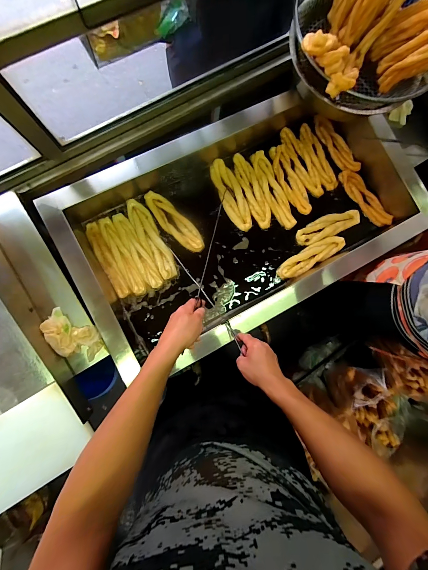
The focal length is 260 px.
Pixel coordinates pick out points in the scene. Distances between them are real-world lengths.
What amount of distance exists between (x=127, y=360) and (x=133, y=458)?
360 mm

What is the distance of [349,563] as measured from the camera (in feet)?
0.798

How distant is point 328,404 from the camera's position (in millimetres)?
1129

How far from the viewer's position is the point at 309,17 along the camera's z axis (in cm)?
63.3

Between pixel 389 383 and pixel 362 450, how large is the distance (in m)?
0.842

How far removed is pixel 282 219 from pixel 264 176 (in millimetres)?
155

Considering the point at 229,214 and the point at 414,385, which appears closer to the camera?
the point at 229,214

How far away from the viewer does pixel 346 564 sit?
0.242 metres

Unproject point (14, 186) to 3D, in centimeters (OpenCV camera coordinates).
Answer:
(-56.1, -27.9, 70.9)

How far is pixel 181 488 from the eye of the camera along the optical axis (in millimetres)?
370

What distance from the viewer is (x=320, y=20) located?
0.646m

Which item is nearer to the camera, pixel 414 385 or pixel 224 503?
pixel 224 503

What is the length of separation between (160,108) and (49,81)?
189.0 cm

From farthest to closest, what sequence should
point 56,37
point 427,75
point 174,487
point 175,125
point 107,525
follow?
point 175,125
point 427,75
point 56,37
point 174,487
point 107,525

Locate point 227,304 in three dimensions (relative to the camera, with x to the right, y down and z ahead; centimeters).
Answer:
(4.2, 5.8, 79.7)

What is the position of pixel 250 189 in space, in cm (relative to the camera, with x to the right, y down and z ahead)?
(12.0, -31.2, 81.3)

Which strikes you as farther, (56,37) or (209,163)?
(209,163)

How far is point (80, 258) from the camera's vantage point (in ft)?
2.131

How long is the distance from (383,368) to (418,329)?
0.560m

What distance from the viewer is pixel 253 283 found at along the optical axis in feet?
2.684

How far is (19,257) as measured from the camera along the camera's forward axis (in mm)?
764

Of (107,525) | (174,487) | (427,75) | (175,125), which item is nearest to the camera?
(107,525)

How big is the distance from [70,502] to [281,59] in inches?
43.00
